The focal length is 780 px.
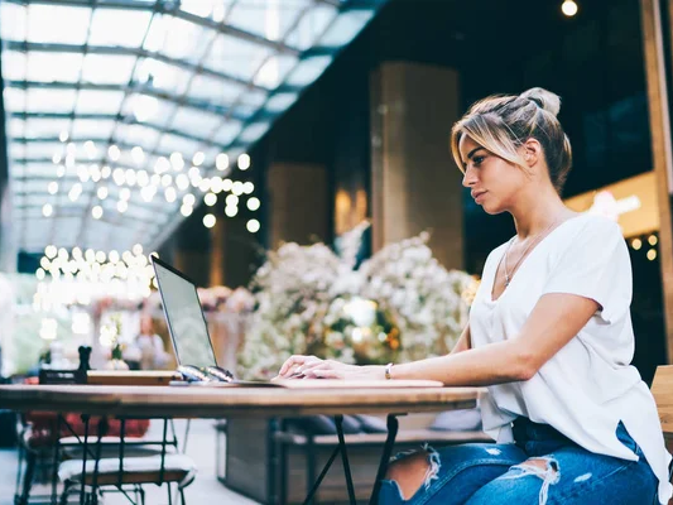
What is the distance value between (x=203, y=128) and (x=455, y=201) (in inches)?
227

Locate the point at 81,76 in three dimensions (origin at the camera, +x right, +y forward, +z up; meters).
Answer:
(-4.01, 12.17, 2.77)

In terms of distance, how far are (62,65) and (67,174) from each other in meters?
6.79

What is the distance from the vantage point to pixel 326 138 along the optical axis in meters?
13.9

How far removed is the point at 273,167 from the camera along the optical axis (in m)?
15.1

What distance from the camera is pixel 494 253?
72.2 inches

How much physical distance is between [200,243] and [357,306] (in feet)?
53.1

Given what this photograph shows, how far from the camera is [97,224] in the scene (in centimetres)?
2350

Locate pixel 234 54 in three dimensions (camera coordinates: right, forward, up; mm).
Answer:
(-1441, 10917, 2785)

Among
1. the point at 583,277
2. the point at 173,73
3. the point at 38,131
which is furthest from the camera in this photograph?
the point at 38,131

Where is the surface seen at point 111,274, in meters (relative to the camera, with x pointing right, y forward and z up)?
(-5.21, 17.94, -0.51)

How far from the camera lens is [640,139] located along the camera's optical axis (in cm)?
739

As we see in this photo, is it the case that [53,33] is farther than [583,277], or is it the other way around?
[53,33]

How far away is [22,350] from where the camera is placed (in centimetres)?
2106

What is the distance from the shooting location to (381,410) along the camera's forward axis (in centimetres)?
118

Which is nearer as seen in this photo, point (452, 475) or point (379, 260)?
point (452, 475)

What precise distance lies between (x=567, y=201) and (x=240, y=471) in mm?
4986

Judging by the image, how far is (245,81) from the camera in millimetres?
11808

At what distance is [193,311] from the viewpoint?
2.12 meters

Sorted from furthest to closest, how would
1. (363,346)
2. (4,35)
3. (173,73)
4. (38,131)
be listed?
(38,131) > (173,73) > (4,35) > (363,346)

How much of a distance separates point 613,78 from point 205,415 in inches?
297

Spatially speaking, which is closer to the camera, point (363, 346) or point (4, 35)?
point (363, 346)

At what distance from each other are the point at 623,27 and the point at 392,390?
297 inches
